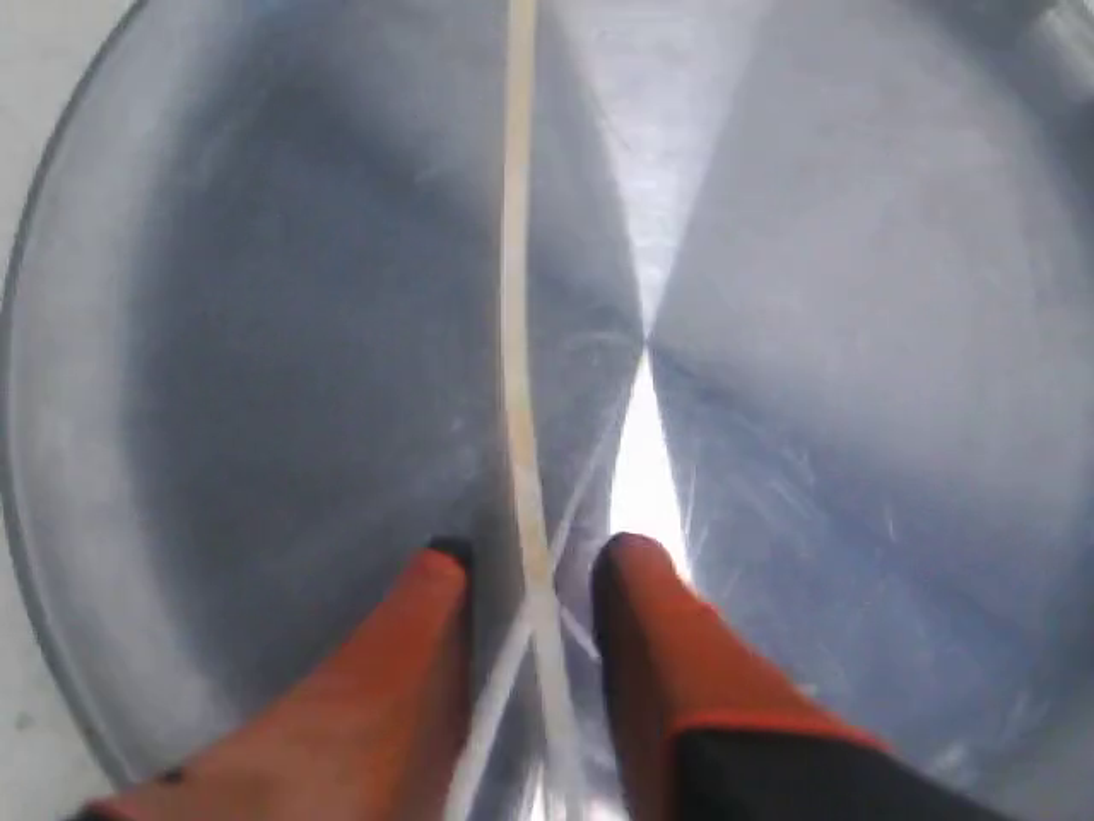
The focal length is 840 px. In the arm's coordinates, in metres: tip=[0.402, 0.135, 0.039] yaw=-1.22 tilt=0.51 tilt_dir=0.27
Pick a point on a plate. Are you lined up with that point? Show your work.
Plate: at (258, 342)
Spot straight below the gripper: (524, 570)
Gap right in the image: about -0.057 m
Gap up in the image: about 0.047 m
Image right, in the arm's axes = (cos(yaw), sin(yaw)) = (cos(-1.22), sin(-1.22)) = (0.344, -0.939)
Image up, in the arm's axes = (-sin(yaw), cos(yaw)) = (0.939, 0.344)
Move = gap right * image right + gap up * image up = -0.057 * (0.344, -0.939) + 0.047 * (0.939, 0.344) = (0.025, 0.070) m
Goal = tip + move = (0.402, 0.135) + (0.025, 0.070) = (0.427, 0.205) m
Length of the move = sqrt(0.025^2 + 0.070^2) = 0.074 m
Lined up (within 0.02 m)? 0.074 >= 0.02, so no
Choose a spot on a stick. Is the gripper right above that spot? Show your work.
Stick: at (511, 342)
Spot straight below the gripper: (524, 570)
Gap right in the image: about -0.004 m
Gap up in the image: about 0.048 m
Image right, in the arm's axes = (cos(yaw), sin(yaw)) = (cos(-1.22), sin(-1.22)) = (0.344, -0.939)
Image up, in the arm's axes = (-sin(yaw), cos(yaw)) = (0.939, 0.344)
Move = gap right * image right + gap up * image up = -0.004 * (0.344, -0.939) + 0.048 * (0.939, 0.344) = (0.044, 0.020) m
Goal = tip + move = (0.402, 0.135) + (0.044, 0.020) = (0.446, 0.155) m
Length of the move = sqrt(0.044^2 + 0.020^2) = 0.048 m
Lined up (within 0.02 m)? 0.048 >= 0.02, so no
